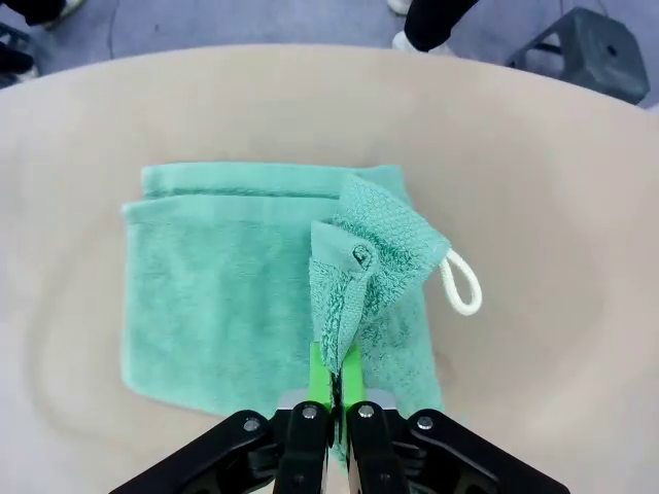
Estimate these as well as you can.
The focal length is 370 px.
In camera coordinates, the surface at (67, 124) has a depth of 27 centimeters.
In this image, the depth of the surface at (620, 338) is roughly 24 centimeters.
Measured from the camera, the surface at (245, 227) is 25 centimeters away.
The segment joining the surface at (561, 471) and the surface at (245, 227) has a length of 34 centimeters.
